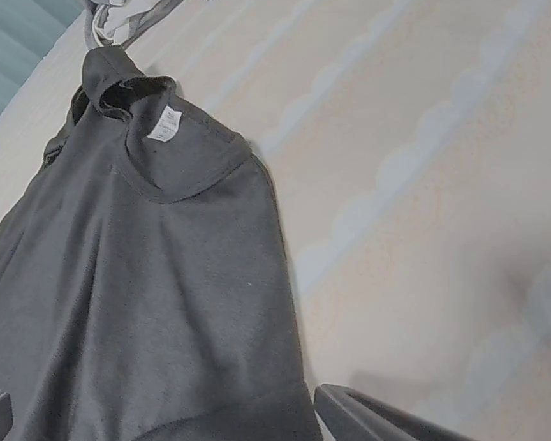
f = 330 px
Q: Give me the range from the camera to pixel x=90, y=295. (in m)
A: approximately 0.204 meters
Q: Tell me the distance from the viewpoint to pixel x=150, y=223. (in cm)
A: approximately 20.2 centimeters
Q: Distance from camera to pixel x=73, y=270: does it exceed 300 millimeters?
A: no
